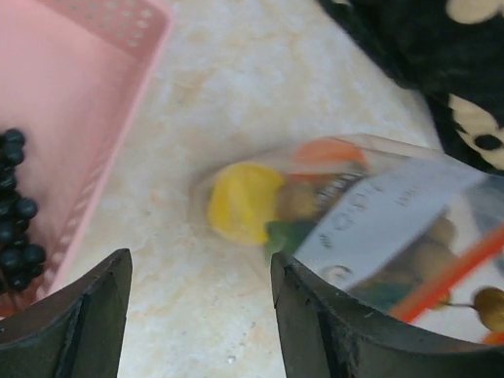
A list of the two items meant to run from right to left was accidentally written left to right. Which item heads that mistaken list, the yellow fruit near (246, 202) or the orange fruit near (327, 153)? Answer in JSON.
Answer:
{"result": "the yellow fruit"}
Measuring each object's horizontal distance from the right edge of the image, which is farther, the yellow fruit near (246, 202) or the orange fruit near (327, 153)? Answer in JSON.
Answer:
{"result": "the yellow fruit"}
